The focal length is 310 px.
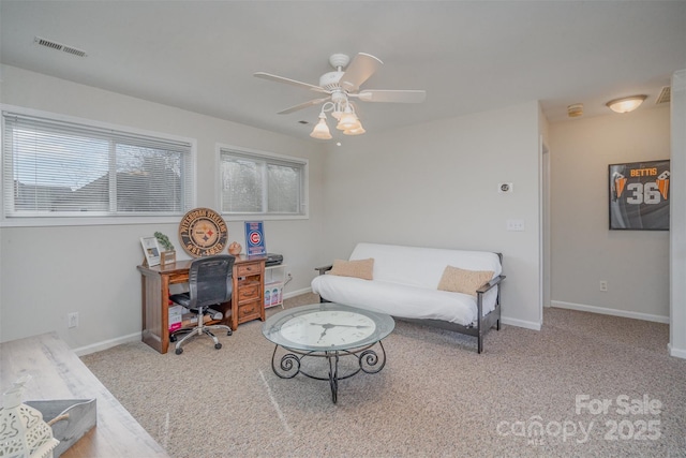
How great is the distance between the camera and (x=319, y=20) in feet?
6.23

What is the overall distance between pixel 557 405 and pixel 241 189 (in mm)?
3901

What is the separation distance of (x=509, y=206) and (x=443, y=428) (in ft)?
8.32

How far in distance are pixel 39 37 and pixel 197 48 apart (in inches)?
39.4

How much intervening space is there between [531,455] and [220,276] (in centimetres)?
278

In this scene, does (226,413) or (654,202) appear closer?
(226,413)

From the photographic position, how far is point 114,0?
174 cm

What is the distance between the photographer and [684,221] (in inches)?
104

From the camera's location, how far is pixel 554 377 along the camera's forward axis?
7.84 feet

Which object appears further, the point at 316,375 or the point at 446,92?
the point at 446,92

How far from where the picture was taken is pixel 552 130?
162 inches

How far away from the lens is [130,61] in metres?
2.41

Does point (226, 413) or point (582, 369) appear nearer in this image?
point (226, 413)

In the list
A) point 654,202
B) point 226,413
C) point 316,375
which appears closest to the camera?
point 226,413

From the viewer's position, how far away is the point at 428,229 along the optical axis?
13.5 feet

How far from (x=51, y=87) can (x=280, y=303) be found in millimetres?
3214

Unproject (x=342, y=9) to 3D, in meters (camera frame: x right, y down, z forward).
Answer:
(0.00, -1.26, 1.79)

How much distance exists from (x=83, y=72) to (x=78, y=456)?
2.93m

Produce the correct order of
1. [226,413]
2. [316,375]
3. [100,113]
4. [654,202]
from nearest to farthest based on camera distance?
[226,413]
[316,375]
[100,113]
[654,202]

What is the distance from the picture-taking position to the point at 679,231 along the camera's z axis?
2.67 metres

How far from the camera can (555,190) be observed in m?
4.14

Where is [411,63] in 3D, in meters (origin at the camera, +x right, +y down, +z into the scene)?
(0.53, -1.28, 2.41)

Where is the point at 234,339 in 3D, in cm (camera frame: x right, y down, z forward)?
(-112, 113, 320)
